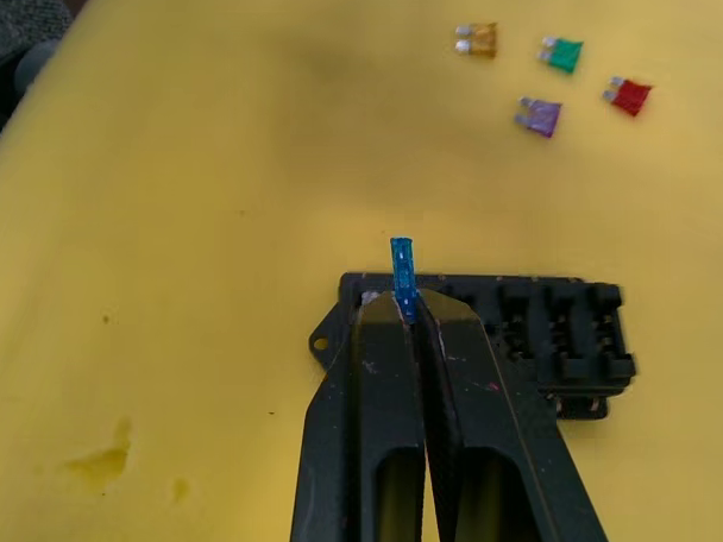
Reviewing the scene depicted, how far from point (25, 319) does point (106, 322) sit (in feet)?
0.08

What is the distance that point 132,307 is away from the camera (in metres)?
0.16

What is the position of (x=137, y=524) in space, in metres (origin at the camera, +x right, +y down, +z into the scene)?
(-0.065, 0.074, 0.135)

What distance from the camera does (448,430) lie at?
6.1 centimetres

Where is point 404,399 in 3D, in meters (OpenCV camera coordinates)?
(0.006, 0.017, 0.063)

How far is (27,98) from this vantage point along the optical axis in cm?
18.0

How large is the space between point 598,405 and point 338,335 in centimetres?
9.1

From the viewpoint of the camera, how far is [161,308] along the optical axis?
6.19 inches

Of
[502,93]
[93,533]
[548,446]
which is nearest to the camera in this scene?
[548,446]

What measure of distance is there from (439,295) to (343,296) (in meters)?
0.06

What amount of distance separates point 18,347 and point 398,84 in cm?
17.5

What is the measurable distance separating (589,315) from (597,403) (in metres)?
0.03

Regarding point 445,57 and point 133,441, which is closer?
point 133,441

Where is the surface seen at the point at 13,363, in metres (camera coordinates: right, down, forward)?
(-0.109, 0.029, 0.145)

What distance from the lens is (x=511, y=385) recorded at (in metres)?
0.07

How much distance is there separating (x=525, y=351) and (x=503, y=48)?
156 mm

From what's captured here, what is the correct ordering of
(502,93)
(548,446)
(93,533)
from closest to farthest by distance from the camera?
(548,446) → (93,533) → (502,93)

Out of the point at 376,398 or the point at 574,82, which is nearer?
the point at 376,398

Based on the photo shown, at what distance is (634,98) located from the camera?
215 millimetres

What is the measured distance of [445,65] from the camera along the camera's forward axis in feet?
0.70

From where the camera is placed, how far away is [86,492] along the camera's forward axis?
0.14m

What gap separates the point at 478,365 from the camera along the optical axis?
0.07 meters
